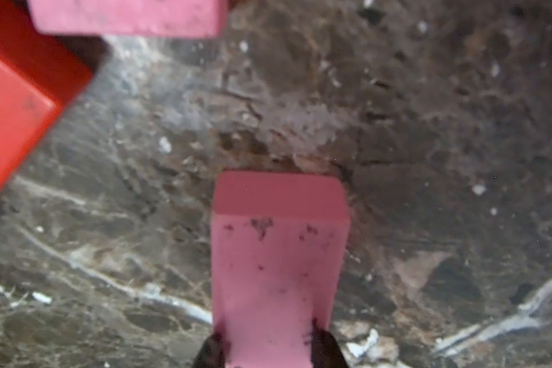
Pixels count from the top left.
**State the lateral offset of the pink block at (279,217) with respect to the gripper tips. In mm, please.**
right by 2 millimetres

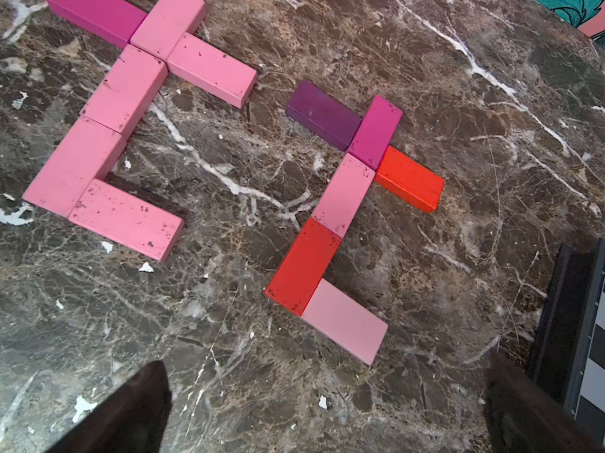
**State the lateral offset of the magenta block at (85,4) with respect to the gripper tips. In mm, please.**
left by 178 millimetres

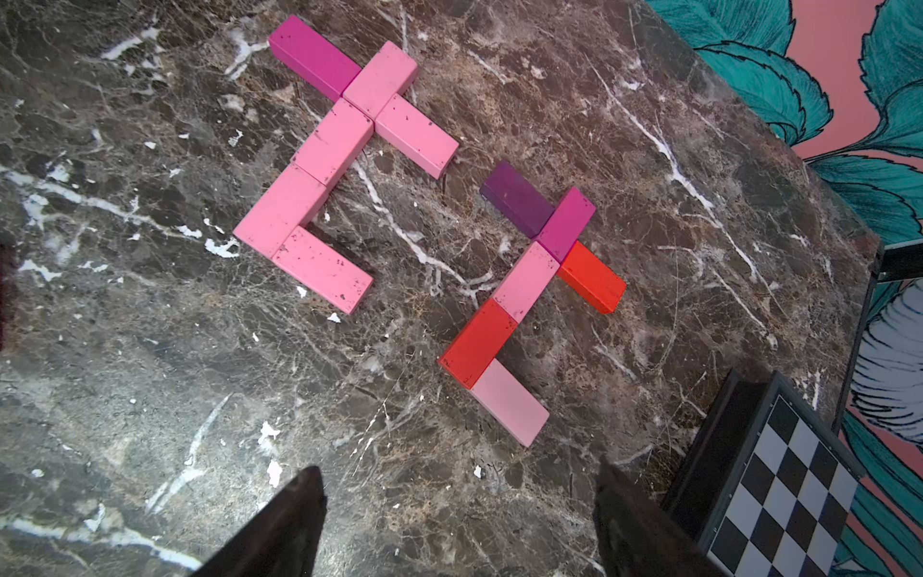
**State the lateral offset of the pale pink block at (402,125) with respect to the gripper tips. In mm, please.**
left by 45 millimetres

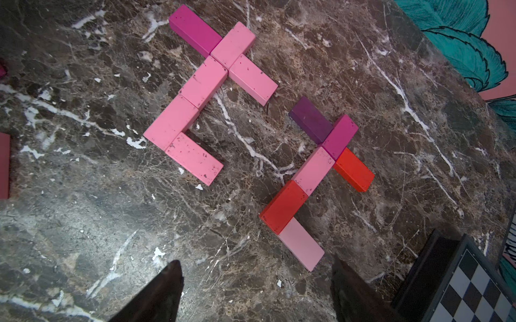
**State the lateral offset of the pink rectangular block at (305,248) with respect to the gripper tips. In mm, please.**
right by 60 millimetres

